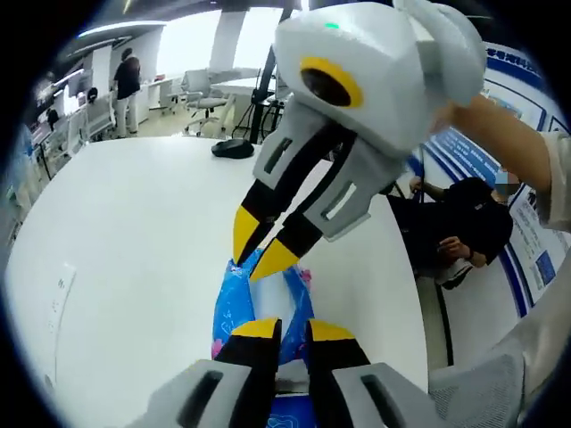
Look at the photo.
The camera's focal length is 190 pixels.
How far are the blue soft pack at (234,308) and the spot at pixel (367,267) from each other? (Unit: cm) -> roughly 20.8 centimetres
If I'm looking through this camera, how far away is the blue soft pack at (234,308)? (Unit: cm) -> 14.3 centimetres, roughly.
Where along the depth axis is the spot at pixel (343,174), counting from the camera? (Unit: cm) -> The camera is 9.8 centimetres from the spot at pixel (343,174).
Is it the spot at pixel (367,267) or the spot at pixel (304,366) that's farther from the camera? -> Probably the spot at pixel (367,267).
Compared with the spot at pixel (260,119), is the spot at pixel (185,259) farther from the camera? (yes/no) -> no
What's the distance from my viewpoint to the spot at pixel (256,221)? (Unit: cm) -> 12.2 centimetres or so.
